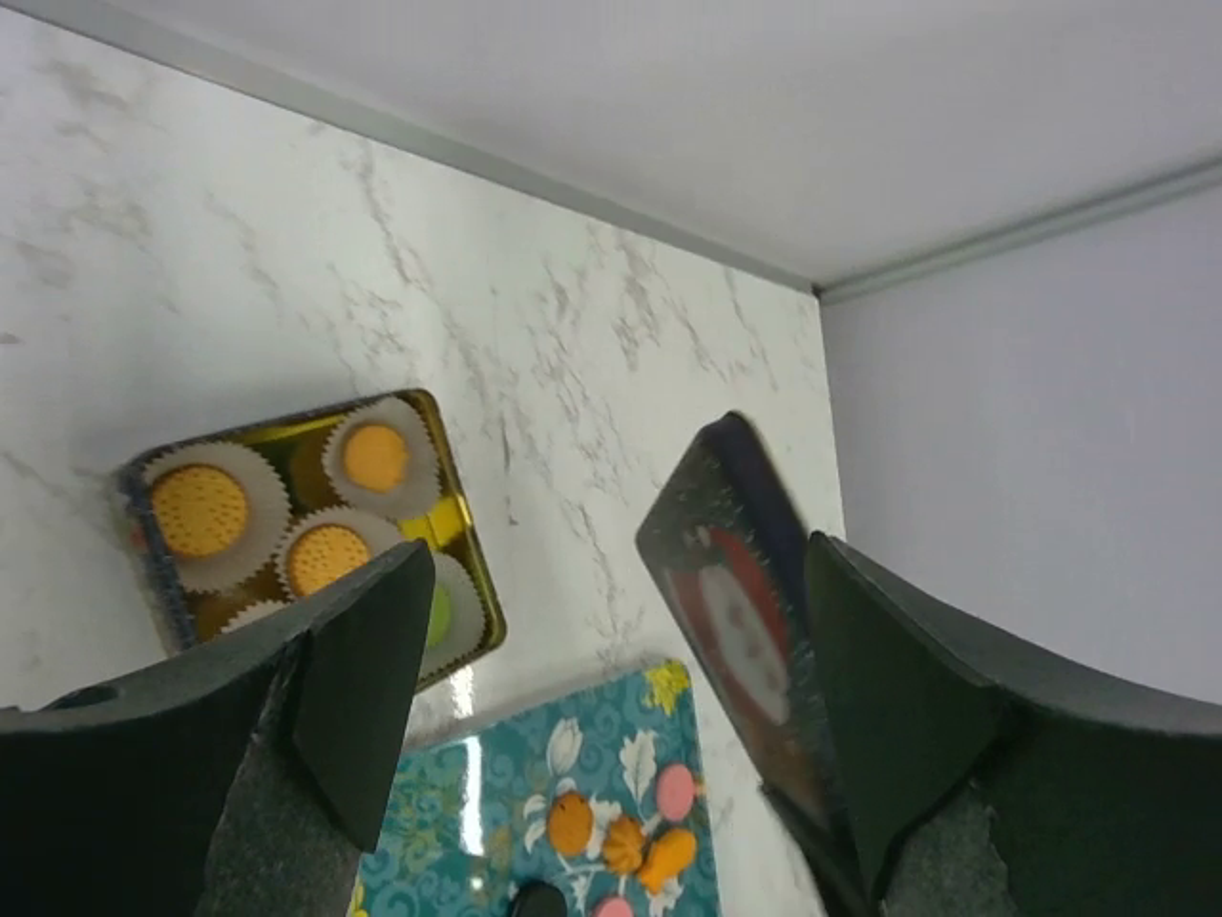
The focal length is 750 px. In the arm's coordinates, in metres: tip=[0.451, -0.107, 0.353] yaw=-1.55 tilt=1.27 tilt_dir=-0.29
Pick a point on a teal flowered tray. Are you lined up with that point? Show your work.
Teal flowered tray: at (464, 841)
Going straight down, the gripper lands at: (180, 617)
Gap right in the picture ≈ 0.199 m
Gap up in the picture ≈ -0.134 m
Picture right, in the arm's axes = (cos(yaw), sin(yaw)) = (cos(-1.55), sin(-1.55)) = (0.021, -1.000)
Picture up, in the arm's axes = (-sin(yaw), cos(yaw)) = (1.000, 0.021)
Move = gap right × picture right + gap up × picture up = 0.199 × (0.021, -1.000) + (-0.134) × (1.000, 0.021) = (-0.130, -0.202) m
Goal = tip + move = (0.451, -0.107) + (-0.130, -0.202) = (0.321, -0.309) m
Length of the move = √((-0.130)² + (-0.202)²) = 0.240 m
Lined up (within 0.02 m)? 0.240 ≥ 0.02, so no
